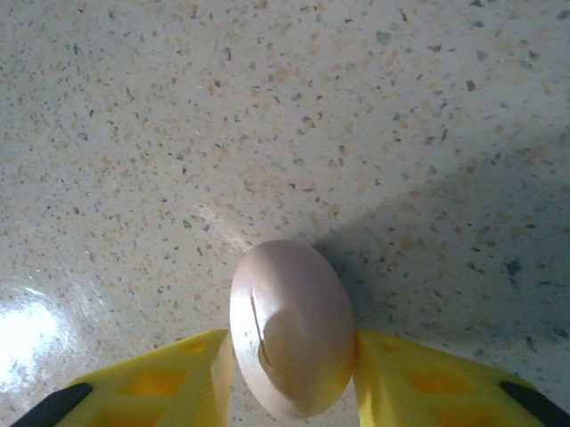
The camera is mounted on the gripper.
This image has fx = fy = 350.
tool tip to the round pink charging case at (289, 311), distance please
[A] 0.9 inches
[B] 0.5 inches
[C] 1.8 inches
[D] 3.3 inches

[B] 0.5 inches

